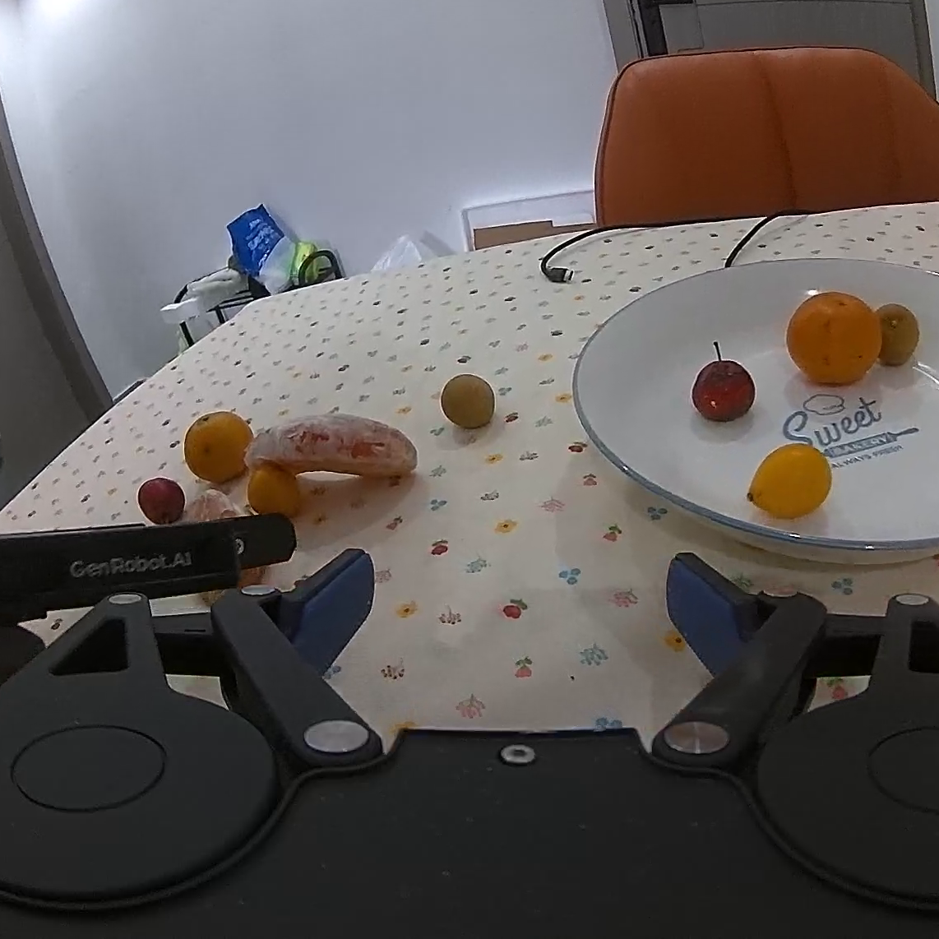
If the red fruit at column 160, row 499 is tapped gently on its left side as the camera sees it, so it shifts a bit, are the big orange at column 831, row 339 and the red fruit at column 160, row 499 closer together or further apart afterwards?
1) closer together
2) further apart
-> 1) closer together
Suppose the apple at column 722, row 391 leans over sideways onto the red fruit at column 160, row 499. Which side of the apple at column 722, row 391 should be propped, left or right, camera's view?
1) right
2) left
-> 2) left
